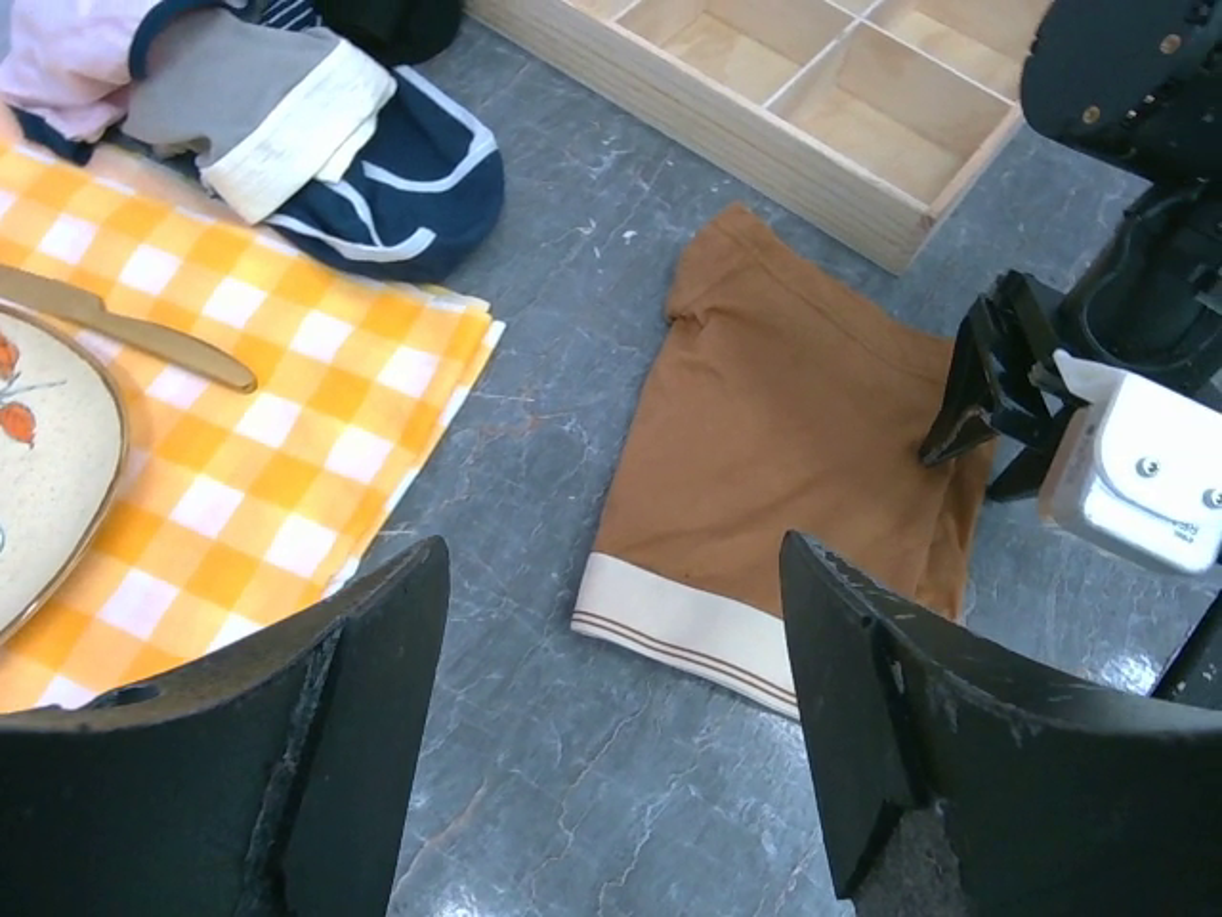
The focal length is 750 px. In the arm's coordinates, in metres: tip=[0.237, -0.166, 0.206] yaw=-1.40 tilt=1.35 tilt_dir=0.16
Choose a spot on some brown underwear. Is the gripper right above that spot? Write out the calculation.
Brown underwear: pixel (791, 400)
Spot straight below the gripper: (605, 711)
Error right in the image ≈ 0.094 m
Error up in the image ≈ 0.148 m
Image right, in the arm's axes = (cos(yaw), sin(yaw)) = (cos(-1.40), sin(-1.40)) = (0.170, -0.985)
Image up, in the arm's axes = (-sin(yaw), cos(yaw)) = (0.985, 0.170)
Move = error right × image right + error up × image up = 0.094 × (0.170, -0.985) + 0.148 × (0.985, 0.170) = (0.162, -0.067) m
Goal = tip + move = (0.237, -0.166) + (0.162, -0.067) = (0.399, -0.233) m
Distance to move = √(0.162² + (-0.067)²) = 0.175 m
Lined up (within 0.02 m)? 0.175 ≥ 0.02, so no
